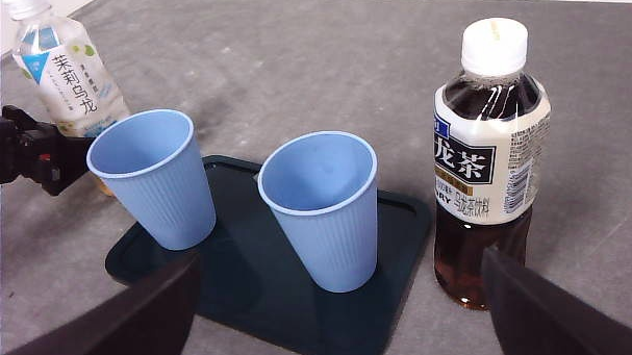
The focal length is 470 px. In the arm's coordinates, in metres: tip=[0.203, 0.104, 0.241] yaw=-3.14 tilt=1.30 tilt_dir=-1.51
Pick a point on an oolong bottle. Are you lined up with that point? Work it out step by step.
Oolong bottle: at (489, 166)
Where the gripper would land if lowered vertically: below the image
Gap right in the image ≈ 0.063 m
Gap up in the image ≈ 0.112 m
Image right, in the arm's axes = (cos(yaw), sin(yaw)) = (cos(-3.14), sin(-3.14)) = (-1.000, -0.002)
Image up, in the arm's axes = (-sin(yaw), cos(yaw)) = (0.002, -1.000)
Move = gap right × image right + gap up × image up = 0.063 × (-1.000, -0.002) + 0.112 × (0.002, -1.000) = (-0.063, -0.112) m
Goal = tip + move = (0.203, 0.104) + (-0.063, -0.112) = (0.140, -0.008) m
Length of the move = √((-0.063)² + (-0.112)²) = 0.129 m
Lined up (within 0.02 m)? 0.129 ≥ 0.02, so no
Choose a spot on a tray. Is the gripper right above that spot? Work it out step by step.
Tray: at (261, 300)
Where the gripper would land if lowered vertically: below the image
Gap right in the image ≈ -0.107 m
Gap up in the image ≈ 0.145 m
Image right, in the arm's axes = (cos(yaw), sin(yaw)) = (cos(-3.14), sin(-3.14)) = (-1.000, -0.002)
Image up, in the arm's axes = (-sin(yaw), cos(yaw)) = (0.002, -1.000)
Move = gap right × image right + gap up × image up = -0.107 × (-1.000, -0.002) + 0.145 × (0.002, -1.000) = (0.107, -0.145) m
Goal = tip + move = (0.203, 0.104) + (0.107, -0.145) = (0.310, -0.041) m
Length of the move = √(0.107² + (-0.145)²) = 0.180 m
Lined up (within 0.02 m)? 0.180 ≥ 0.02, so no
